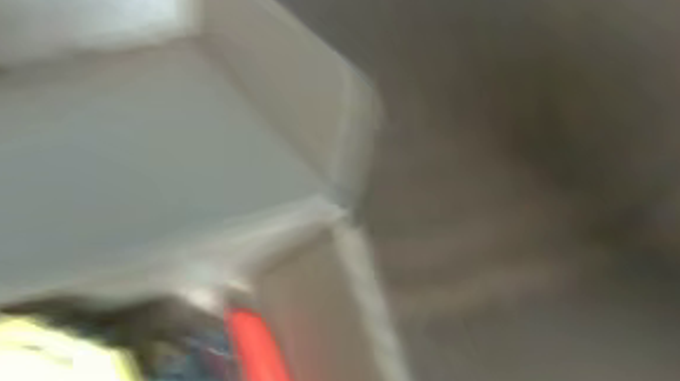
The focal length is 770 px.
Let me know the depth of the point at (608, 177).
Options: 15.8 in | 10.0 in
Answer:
15.8 in
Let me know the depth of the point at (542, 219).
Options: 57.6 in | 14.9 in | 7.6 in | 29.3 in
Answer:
14.9 in
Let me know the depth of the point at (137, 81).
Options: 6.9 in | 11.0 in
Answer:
11.0 in
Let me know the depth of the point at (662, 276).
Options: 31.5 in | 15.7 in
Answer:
15.7 in
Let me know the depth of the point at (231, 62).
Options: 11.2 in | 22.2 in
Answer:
11.2 in
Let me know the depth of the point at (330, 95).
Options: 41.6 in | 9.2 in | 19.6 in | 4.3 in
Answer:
9.2 in
